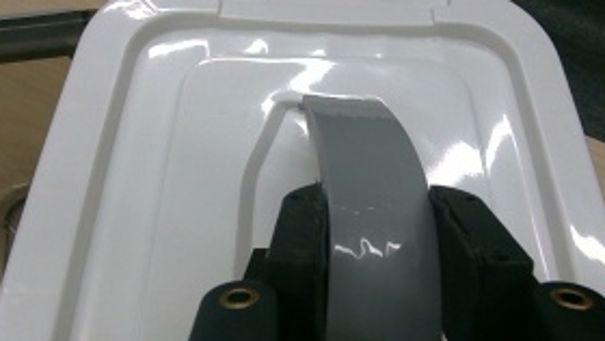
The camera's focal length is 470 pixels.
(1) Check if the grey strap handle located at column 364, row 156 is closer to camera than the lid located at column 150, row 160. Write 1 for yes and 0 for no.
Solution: 1
